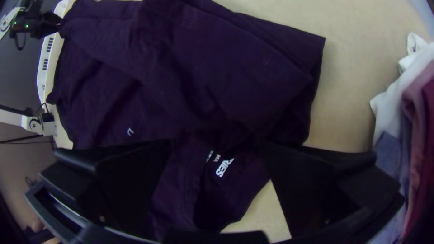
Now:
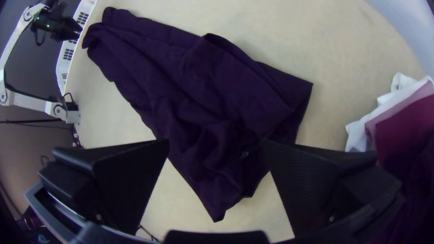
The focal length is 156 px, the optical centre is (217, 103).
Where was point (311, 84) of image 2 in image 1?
[323, 38]
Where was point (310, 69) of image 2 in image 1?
[313, 23]
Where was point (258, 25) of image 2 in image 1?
out of view
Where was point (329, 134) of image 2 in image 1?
[351, 114]
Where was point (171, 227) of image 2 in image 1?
out of view
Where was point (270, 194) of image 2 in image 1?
[274, 206]
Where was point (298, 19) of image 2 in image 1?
out of view
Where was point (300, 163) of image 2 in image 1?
on the gripper
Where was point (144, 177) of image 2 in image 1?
on the gripper
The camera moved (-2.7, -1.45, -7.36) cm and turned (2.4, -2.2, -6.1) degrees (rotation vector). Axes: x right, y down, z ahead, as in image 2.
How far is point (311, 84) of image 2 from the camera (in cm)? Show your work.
Match in image 1: (323, 38)
Lens distortion: too large to triangulate
Estimated depth ~ 16.9 cm
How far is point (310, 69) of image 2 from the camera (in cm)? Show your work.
Match in image 1: (313, 23)
Lens distortion: too large to triangulate
Estimated depth ~ 18.9 cm
